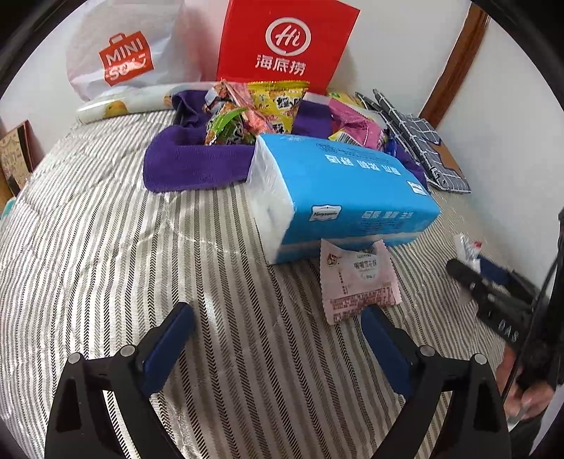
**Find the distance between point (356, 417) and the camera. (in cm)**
9.4

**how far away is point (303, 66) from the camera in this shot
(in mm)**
306

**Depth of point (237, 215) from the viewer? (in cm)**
16.7

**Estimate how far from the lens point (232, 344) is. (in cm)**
10.9

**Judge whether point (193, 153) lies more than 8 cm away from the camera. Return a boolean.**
true

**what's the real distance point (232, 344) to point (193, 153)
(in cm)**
13.9

